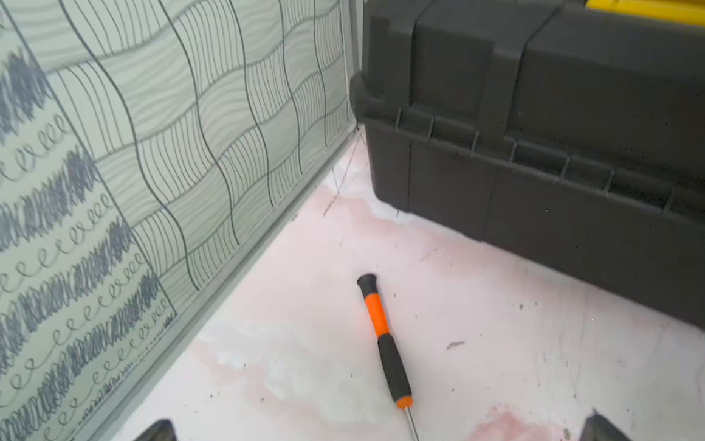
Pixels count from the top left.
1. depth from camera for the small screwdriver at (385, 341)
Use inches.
~11.2 in.
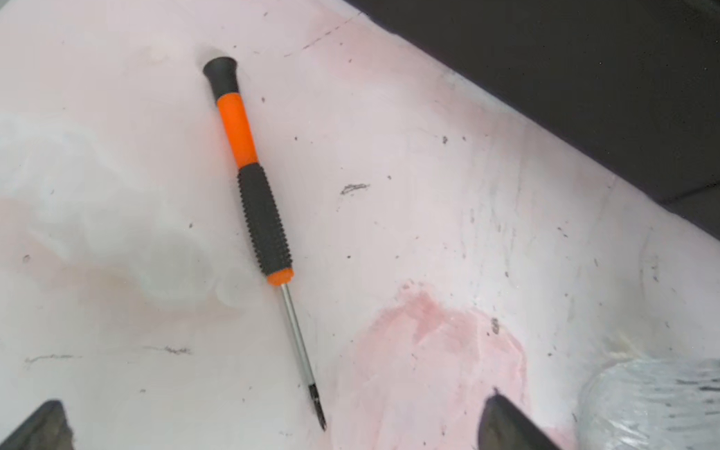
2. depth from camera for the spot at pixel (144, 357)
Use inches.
~6.3 in.
